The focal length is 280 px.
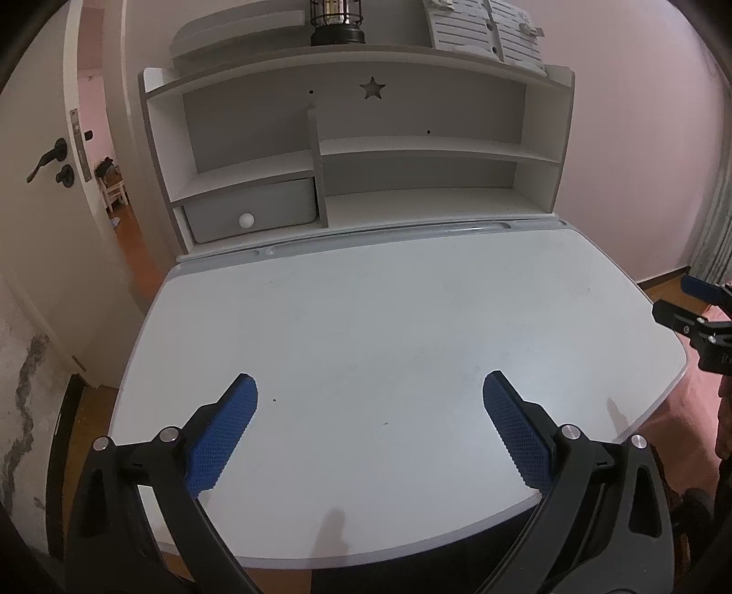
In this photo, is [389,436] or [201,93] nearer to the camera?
[389,436]

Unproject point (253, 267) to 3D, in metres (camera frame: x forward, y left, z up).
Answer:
(0.390, 0.166, 0.045)

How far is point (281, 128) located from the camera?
45.6 cm

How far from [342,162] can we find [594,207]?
0.925 m

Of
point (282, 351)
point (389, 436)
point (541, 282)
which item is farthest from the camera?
point (541, 282)

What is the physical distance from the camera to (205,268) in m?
0.393

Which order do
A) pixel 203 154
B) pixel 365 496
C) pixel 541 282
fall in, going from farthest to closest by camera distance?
pixel 203 154
pixel 541 282
pixel 365 496

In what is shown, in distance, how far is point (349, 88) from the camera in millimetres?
429

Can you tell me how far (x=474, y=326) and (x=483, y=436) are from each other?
12.8cm

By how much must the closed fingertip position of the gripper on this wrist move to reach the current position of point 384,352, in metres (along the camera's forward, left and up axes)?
(0.144, -0.018, -0.020)

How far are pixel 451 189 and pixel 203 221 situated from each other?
52.4 centimetres

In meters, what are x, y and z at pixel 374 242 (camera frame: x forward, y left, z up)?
(0.424, -0.011, 0.084)

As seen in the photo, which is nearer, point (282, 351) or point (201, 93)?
point (282, 351)

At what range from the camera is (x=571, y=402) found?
21.2 cm

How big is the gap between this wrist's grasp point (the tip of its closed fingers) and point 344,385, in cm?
12.7

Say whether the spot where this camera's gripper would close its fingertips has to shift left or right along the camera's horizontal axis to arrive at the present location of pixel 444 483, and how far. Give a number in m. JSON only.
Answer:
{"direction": "right", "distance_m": 0.061}

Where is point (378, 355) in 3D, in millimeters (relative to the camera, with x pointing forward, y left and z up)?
(272, -11, -57)

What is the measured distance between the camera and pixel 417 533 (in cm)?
14.7

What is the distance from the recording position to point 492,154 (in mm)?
416

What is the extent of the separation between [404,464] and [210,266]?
1.277 feet

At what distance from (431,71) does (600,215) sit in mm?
865

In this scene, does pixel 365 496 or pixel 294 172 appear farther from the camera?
pixel 294 172

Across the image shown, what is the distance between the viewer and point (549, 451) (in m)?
0.057

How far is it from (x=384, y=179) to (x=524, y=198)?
0.345 meters

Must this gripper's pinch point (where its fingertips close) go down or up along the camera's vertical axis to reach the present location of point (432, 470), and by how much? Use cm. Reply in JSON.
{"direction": "down", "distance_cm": 10.0}

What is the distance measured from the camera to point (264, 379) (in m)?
0.252

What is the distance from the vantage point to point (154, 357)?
0.863 ft
